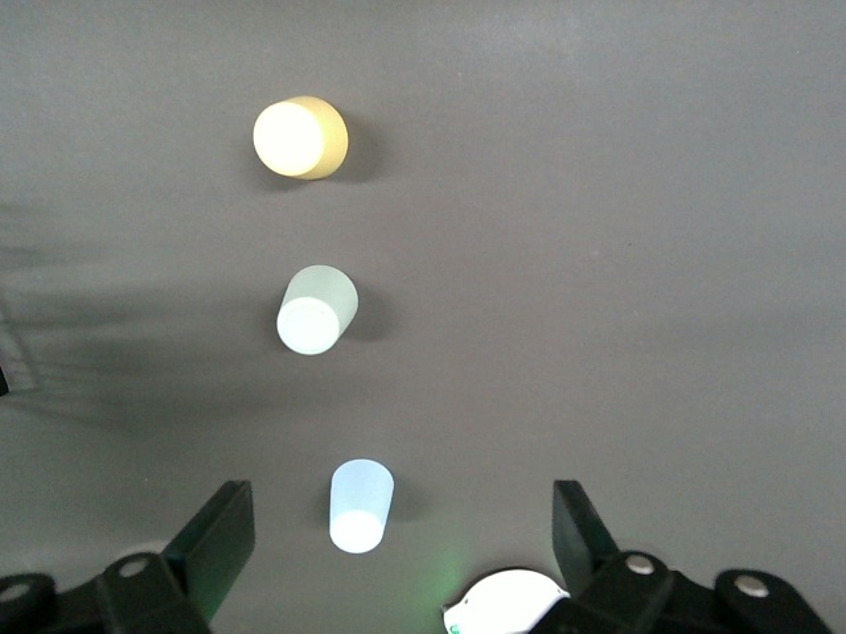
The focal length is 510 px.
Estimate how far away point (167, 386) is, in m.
0.569
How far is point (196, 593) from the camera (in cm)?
11.7
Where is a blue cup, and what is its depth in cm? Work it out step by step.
Pixel: (360, 506)
Endpoints: (361, 458), (361, 552)
Size in pixels = 552 - 458 = 94 px
True size ≈ 10.6 cm
Depth = focal length · true size / size in pixels = 510 · 10.6 / 94 = 57.5 cm
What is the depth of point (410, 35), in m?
0.463
